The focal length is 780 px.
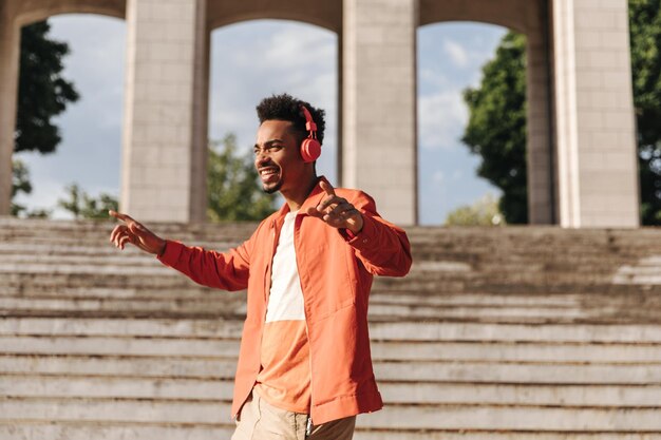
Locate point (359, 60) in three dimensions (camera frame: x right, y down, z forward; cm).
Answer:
(60, -327, 1596)

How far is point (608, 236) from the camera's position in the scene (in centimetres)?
1110

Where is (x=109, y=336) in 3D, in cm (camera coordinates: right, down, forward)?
(-198, 104, 697)

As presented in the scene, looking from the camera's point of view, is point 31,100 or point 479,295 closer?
point 479,295

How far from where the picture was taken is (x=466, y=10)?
20.2 metres

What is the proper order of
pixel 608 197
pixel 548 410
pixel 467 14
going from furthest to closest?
pixel 467 14 > pixel 608 197 > pixel 548 410

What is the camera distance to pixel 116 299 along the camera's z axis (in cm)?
809

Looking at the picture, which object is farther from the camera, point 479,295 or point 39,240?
point 39,240

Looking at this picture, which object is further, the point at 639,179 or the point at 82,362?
the point at 639,179

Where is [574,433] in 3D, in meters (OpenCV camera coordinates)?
(1.91, 1.66, 6.07)

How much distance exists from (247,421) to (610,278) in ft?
24.8

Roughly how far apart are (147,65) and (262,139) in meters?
13.7

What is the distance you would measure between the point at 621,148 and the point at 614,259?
20.9ft

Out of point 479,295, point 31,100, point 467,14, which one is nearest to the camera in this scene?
point 479,295

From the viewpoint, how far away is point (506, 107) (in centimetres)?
3022

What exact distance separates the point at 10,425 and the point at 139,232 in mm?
3682

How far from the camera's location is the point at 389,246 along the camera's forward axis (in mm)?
2494

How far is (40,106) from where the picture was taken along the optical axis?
1046 inches

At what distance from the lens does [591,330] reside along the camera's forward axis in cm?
697

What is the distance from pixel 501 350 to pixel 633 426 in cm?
119

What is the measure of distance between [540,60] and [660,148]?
9.42 metres

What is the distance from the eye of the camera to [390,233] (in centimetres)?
251

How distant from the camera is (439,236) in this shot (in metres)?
11.1
